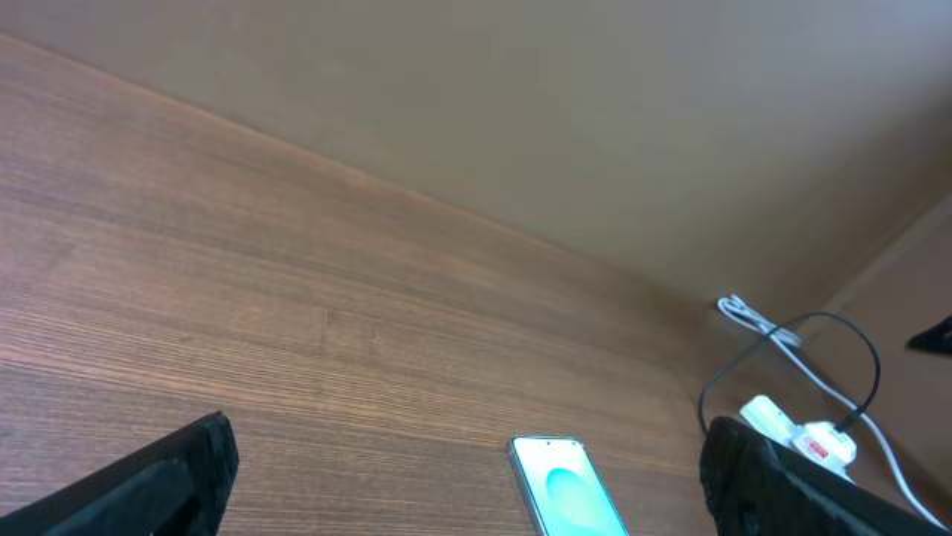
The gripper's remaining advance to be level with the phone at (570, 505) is 15 cm.
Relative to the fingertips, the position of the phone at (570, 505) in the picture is lower.
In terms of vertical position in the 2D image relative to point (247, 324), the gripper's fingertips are further down.
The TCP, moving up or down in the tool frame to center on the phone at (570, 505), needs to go 21 cm down.
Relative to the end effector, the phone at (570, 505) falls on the right.
